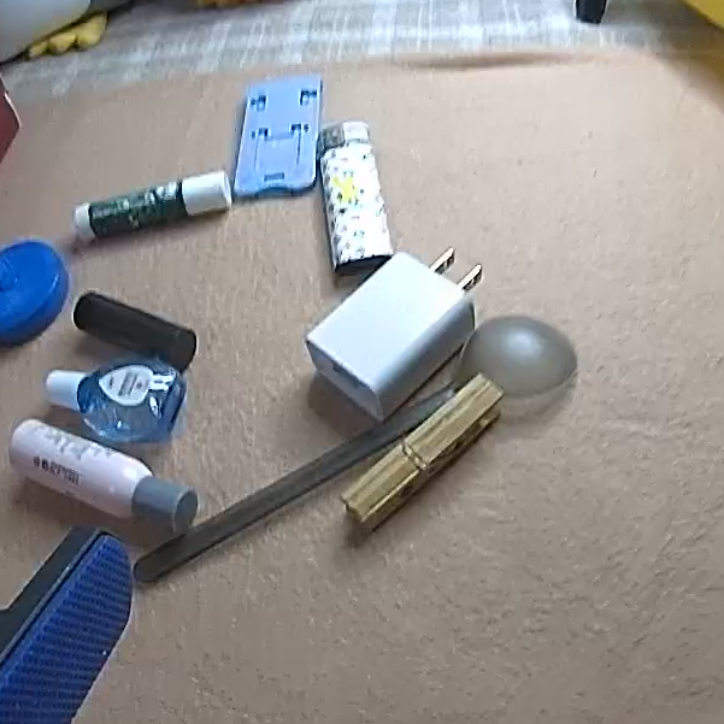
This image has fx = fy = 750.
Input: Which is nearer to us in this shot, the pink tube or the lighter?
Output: the pink tube
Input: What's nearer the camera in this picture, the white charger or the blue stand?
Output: the white charger
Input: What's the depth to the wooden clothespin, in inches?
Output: approx. 8.8 inches
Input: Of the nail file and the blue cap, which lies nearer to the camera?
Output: the nail file
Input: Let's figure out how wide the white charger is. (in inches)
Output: approx. 2.1 inches
